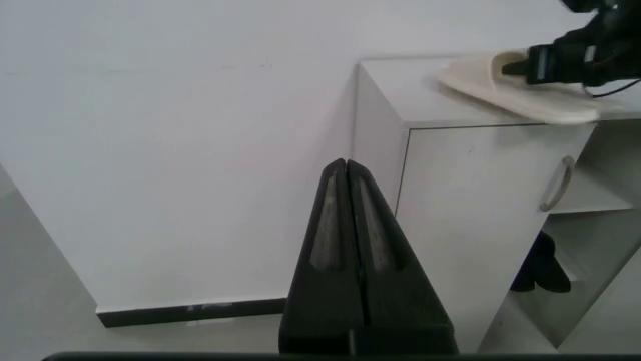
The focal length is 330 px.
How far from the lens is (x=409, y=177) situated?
0.383 m

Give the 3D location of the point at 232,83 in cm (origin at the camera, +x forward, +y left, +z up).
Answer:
(53.9, 14.3, 16.7)

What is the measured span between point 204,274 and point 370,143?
0.551m

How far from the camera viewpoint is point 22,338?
2.776 feet

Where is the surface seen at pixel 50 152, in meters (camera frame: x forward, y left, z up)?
(0.583, 0.485, 0.058)

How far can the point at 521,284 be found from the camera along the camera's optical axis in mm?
596

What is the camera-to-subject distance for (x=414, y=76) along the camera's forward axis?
442 mm

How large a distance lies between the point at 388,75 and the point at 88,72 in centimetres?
46.3

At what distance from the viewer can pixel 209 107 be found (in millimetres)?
559

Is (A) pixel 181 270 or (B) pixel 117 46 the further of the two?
(A) pixel 181 270

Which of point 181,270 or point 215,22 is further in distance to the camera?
point 181,270

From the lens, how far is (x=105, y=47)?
492mm

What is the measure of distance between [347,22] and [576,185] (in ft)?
1.499

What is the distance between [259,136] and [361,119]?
0.617 ft

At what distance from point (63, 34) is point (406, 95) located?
1.645 feet

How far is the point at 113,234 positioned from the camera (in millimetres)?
704

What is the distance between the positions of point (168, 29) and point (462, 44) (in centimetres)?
45.8

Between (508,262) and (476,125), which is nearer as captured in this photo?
(476,125)

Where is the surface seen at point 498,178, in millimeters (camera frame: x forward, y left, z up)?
(394, -216, 7)

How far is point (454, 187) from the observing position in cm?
39.6

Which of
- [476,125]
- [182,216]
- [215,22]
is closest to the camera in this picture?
[476,125]

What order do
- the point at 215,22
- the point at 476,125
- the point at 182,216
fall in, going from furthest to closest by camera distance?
the point at 182,216 > the point at 215,22 > the point at 476,125

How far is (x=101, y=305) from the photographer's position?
835 mm
